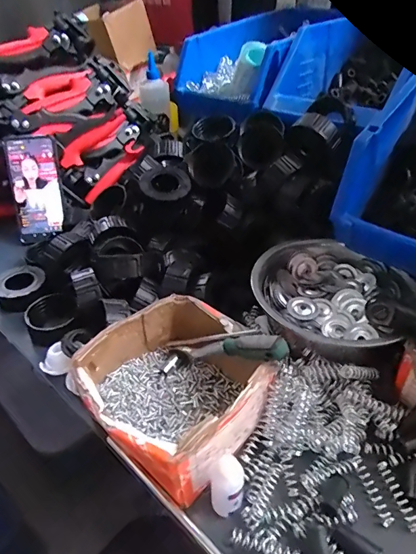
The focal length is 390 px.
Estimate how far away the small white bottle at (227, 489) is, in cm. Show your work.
Edge pixels: (230, 453), (223, 517)
Physical size ≈ 5.1 cm
Apparent size = sqrt((230 - 223)^2 + (517 - 453)^2) = 64 px
Distance = focal length * physical size / apparent size = 390 * 5.1 / 64 = 31.1 cm
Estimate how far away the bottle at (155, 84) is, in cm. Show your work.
Edge pixels: (152, 52), (152, 115)
Physical size ≈ 12.9 cm
Apparent size = 115 - 52 = 63 px
Distance = focal length * physical size / apparent size = 390 * 12.9 / 63 = 79.9 cm
